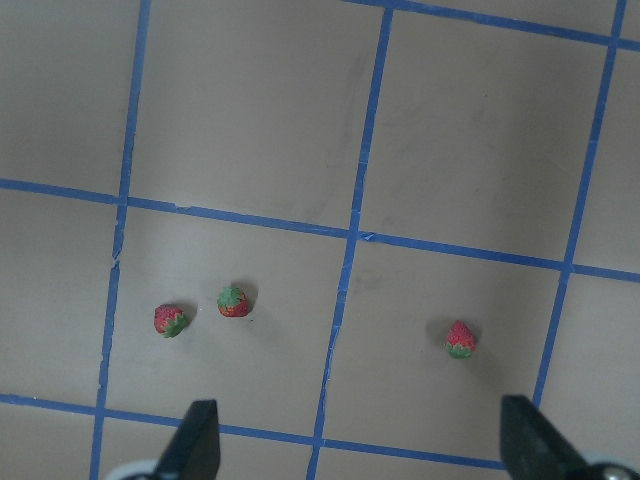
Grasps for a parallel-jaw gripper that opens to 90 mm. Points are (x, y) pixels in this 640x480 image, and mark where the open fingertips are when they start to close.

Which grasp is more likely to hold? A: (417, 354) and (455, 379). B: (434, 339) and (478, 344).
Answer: B

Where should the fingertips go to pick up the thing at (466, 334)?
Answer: [[438, 355], [475, 322]]

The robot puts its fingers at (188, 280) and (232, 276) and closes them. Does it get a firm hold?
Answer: No

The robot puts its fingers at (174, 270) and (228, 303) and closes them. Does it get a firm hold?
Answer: No

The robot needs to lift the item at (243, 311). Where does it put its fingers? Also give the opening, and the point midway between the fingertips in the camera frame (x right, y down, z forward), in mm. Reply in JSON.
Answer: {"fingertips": [[212, 287], [258, 315]], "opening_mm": 57, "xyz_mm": [-91, 64, 494]}

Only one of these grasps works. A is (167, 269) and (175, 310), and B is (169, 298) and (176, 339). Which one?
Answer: B

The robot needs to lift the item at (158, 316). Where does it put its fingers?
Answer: [[151, 299], [190, 335]]

